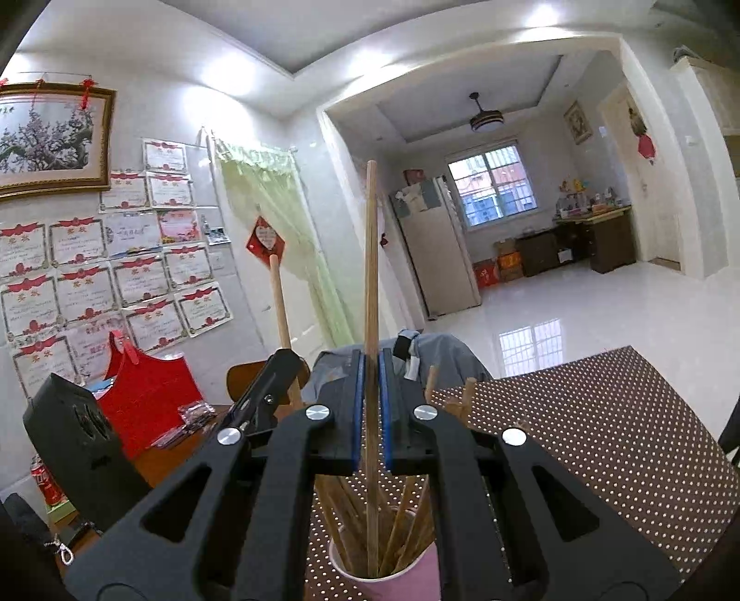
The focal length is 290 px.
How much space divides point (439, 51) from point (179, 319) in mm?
2598

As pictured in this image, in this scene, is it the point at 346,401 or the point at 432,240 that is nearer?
the point at 346,401

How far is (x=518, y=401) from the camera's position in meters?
0.414

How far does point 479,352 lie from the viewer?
231.5cm

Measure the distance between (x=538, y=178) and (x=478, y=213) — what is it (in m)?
1.265

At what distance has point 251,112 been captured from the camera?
1811mm

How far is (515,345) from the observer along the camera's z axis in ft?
7.082

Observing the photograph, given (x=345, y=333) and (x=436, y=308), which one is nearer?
(x=345, y=333)

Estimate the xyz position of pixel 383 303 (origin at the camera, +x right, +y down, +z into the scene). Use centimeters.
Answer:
(9.8, 16.0, 231.3)

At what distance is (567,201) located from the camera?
3725mm

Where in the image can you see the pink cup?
(416, 587)

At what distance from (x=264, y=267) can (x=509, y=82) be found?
3.604m

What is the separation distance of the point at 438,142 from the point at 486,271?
2.268 metres

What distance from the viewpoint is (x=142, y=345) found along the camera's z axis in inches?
31.82

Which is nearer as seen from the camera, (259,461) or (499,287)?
(259,461)

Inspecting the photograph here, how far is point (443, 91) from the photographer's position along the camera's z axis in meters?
2.783

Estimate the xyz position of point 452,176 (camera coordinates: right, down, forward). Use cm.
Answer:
(137.9, -182.6, 447.1)

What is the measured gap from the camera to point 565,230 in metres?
3.662
